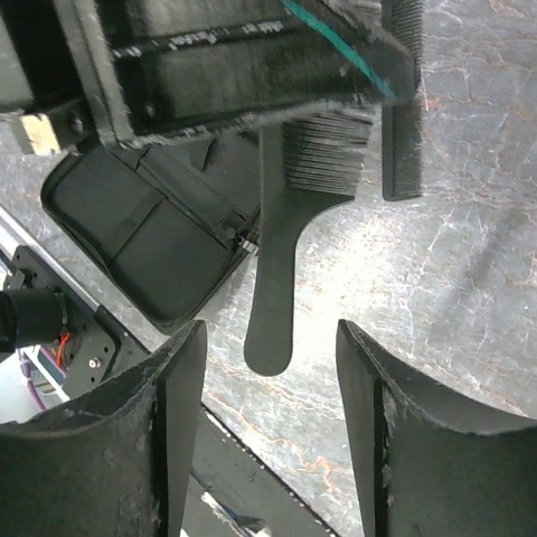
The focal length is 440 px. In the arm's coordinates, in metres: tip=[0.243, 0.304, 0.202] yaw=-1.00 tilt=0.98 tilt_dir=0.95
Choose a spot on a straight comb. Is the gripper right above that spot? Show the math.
Straight comb: at (403, 96)
Spot straight below the gripper: (273, 330)
Offset right in the picture: about 0.046 m
Offset up in the picture: about 0.069 m
Picture right, in the arm's axes = (cos(yaw), sin(yaw)) = (cos(-1.00), sin(-1.00)) = (0.540, -0.841)
Picture up, in the arm's axes = (-sin(yaw), cos(yaw)) = (0.841, 0.540)
Move = offset right * picture right + offset up * picture up = 0.046 * (0.540, -0.841) + 0.069 * (0.841, 0.540) = (0.083, -0.001) m
Goal = tip + move = (0.243, 0.304) + (0.083, -0.001) = (0.326, 0.303) m
Length of the move = sqrt(0.083^2 + (-0.001)^2) = 0.083 m
Lined up (within 0.02 m)? 0.083 >= 0.02, so no
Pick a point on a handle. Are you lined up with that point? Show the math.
Handle: at (271, 293)
Spot straight below the gripper: (273, 330)
Offset right in the picture: about 0.001 m
Offset up in the picture: about 0.013 m
Picture right, in the arm's axes = (cos(yaw), sin(yaw)) = (cos(-1.00), sin(-1.00)) = (0.540, -0.841)
Picture up, in the arm's axes = (-sin(yaw), cos(yaw)) = (0.841, 0.540)
Move = offset right * picture right + offset up * picture up = 0.001 * (0.540, -0.841) + 0.013 * (0.841, 0.540) = (0.011, 0.006) m
Goal = tip + move = (0.243, 0.304) + (0.011, 0.006) = (0.254, 0.310) m
Length of the move = sqrt(0.011^2 + 0.006^2) = 0.013 m
Lined up (within 0.02 m)? 0.013 < 0.02, so yes
